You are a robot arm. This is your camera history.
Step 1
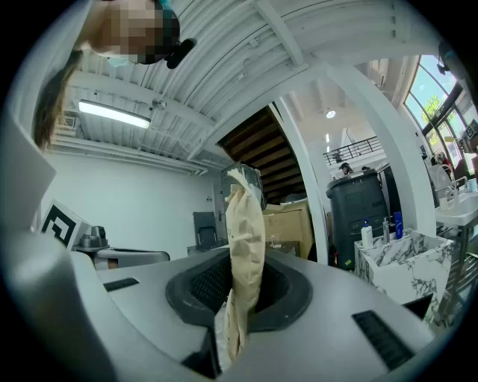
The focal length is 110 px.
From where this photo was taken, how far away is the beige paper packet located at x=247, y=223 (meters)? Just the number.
0.08

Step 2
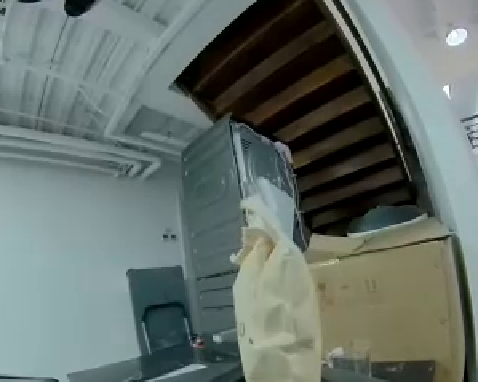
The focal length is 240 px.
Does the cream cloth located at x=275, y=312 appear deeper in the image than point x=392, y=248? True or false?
false

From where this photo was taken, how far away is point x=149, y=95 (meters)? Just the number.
1.97

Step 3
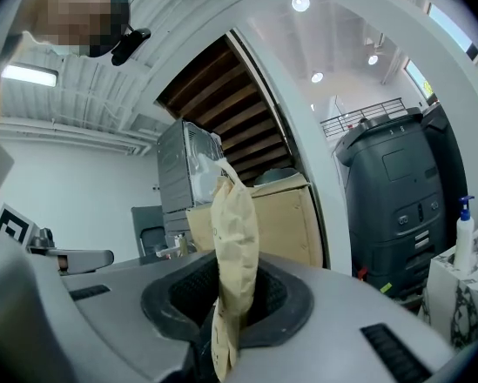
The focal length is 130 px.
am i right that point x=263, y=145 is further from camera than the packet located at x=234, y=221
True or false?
true

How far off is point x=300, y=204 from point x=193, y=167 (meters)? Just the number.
0.93

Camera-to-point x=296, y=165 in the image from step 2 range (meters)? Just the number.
2.30

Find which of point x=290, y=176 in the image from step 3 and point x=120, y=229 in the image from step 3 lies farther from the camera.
point x=120, y=229 in the image from step 3

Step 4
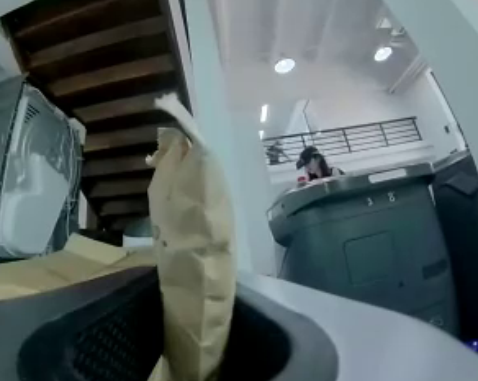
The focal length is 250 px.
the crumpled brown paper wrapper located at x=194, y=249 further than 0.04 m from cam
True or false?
true

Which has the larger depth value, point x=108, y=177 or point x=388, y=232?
point x=108, y=177

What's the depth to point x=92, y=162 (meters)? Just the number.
2.10

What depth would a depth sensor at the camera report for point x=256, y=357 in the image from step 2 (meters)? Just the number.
0.07

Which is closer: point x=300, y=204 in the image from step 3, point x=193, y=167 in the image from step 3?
point x=300, y=204 in the image from step 3

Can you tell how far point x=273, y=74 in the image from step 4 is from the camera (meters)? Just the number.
4.55

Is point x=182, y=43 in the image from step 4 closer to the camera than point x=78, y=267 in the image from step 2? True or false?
true

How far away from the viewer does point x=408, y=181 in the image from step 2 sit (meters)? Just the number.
1.97

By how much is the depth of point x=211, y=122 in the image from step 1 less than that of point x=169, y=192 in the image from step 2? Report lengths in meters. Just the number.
1.31

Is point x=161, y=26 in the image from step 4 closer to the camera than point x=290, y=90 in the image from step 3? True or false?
false

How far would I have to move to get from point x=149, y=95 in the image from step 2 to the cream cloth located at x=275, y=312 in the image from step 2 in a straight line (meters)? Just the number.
2.21

